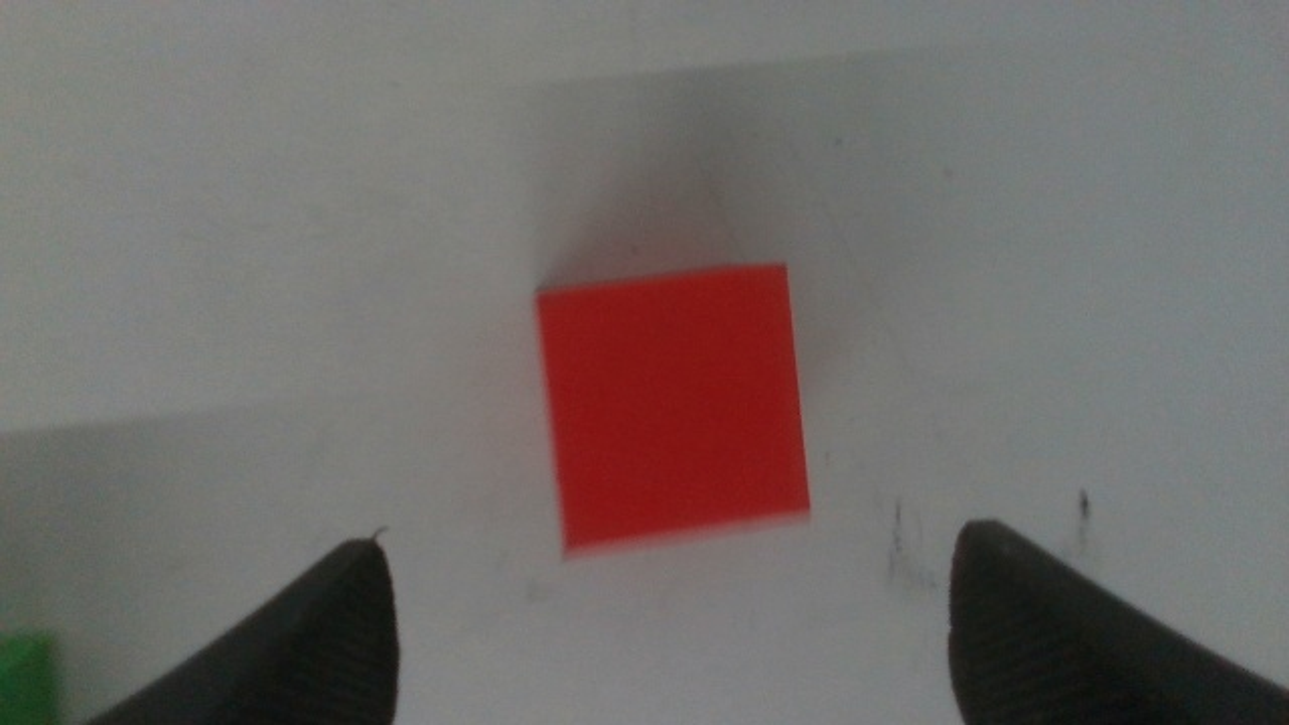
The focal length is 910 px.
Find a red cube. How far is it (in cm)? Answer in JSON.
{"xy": [673, 403], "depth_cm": 17.9}
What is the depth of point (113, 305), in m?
0.212
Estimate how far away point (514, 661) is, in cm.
23.2
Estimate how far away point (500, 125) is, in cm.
21.9
